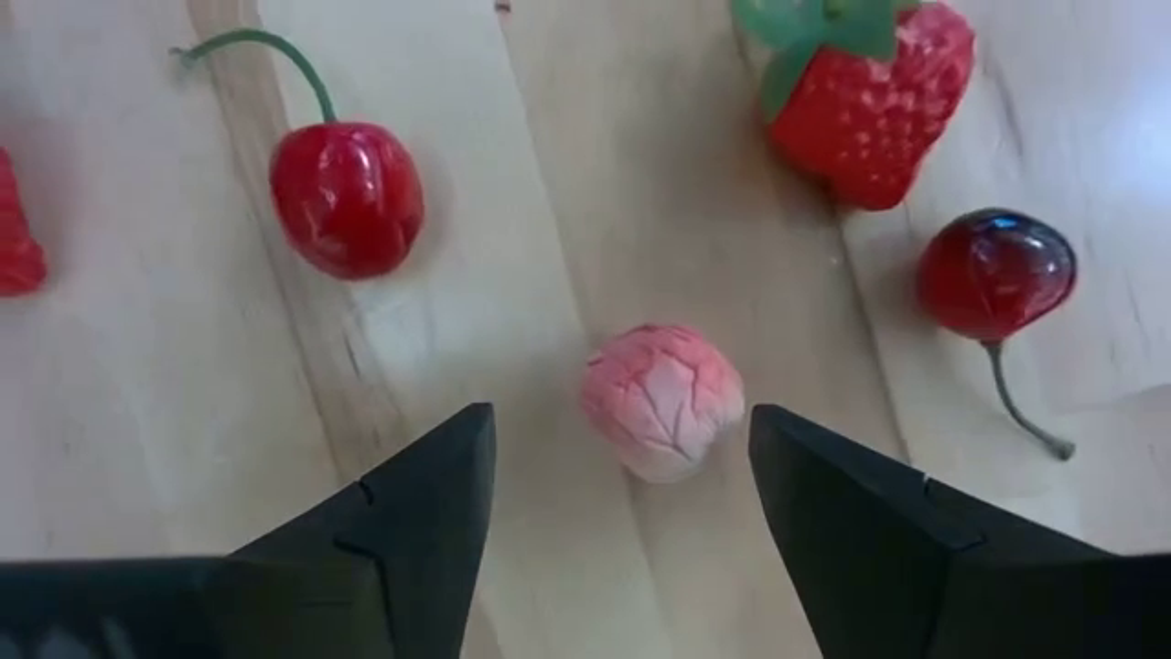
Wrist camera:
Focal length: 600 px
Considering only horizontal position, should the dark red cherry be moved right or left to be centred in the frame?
left
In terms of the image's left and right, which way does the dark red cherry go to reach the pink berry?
left
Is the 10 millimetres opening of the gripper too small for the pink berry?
Yes.
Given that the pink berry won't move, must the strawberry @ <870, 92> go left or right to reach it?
left
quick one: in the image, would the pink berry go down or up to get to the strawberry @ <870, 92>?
up
